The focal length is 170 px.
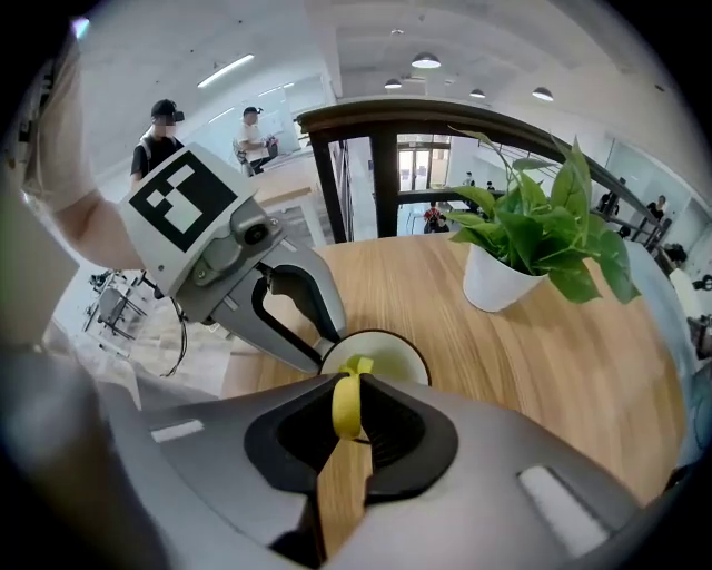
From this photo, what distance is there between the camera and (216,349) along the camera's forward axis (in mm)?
1189

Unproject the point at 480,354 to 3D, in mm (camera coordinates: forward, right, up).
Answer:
(185, 164, -85)

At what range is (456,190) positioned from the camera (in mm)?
187

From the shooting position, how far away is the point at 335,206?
1.515ft

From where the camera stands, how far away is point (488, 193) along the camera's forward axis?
0.589 feet

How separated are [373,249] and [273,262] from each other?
0.240 metres

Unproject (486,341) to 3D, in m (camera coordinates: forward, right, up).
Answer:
(0.193, 0.181, -0.071)

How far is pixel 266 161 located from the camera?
6.653 ft

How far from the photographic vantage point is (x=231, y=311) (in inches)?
4.41

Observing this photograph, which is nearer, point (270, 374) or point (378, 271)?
point (270, 374)

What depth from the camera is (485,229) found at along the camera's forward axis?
14.8 cm

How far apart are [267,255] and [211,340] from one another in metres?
1.754

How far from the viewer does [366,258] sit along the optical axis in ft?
1.070

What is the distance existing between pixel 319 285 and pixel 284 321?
0.156 meters

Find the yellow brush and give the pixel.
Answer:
[347, 411]

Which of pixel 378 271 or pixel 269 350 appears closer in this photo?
pixel 269 350

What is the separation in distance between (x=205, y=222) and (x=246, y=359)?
8.83 inches
